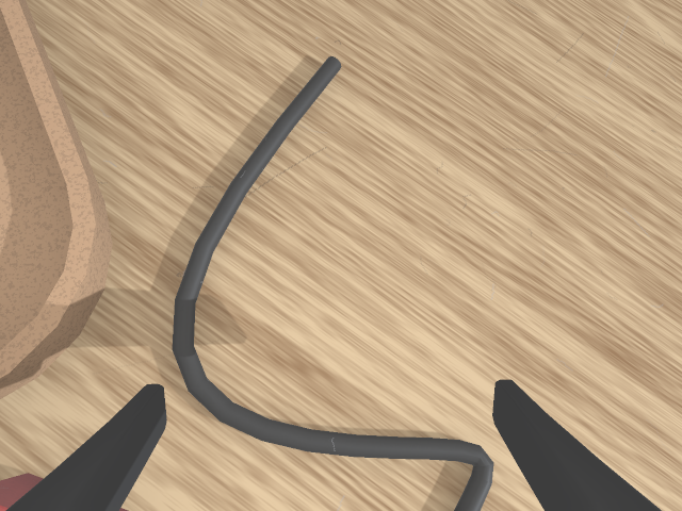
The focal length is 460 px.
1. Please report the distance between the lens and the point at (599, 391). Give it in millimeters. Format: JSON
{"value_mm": 173}
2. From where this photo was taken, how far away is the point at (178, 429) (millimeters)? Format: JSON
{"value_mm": 144}
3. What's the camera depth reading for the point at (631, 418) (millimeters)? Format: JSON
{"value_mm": 172}
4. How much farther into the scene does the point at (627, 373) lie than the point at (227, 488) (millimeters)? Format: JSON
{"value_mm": 36}
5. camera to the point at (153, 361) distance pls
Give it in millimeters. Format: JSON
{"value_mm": 149}
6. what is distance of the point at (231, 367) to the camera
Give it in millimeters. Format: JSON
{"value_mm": 153}
